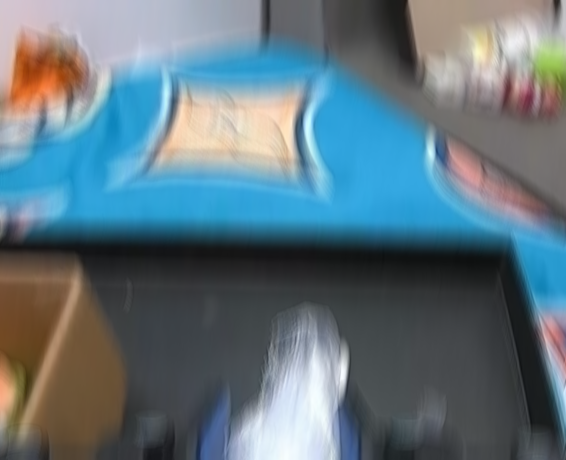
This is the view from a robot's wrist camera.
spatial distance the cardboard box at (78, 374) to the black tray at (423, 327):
20.6 centimeters
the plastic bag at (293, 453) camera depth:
11.7 centimeters
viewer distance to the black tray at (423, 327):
34.3 centimeters
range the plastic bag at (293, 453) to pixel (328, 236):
25.0 centimeters
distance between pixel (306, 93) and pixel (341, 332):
31.7 centimeters
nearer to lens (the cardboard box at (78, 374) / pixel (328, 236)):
the cardboard box at (78, 374)
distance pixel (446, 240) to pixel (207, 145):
24.9 centimeters
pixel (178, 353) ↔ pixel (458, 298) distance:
17.7 centimeters
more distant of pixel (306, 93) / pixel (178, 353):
pixel (306, 93)
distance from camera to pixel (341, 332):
34.3 centimeters
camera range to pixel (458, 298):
36.0 centimeters
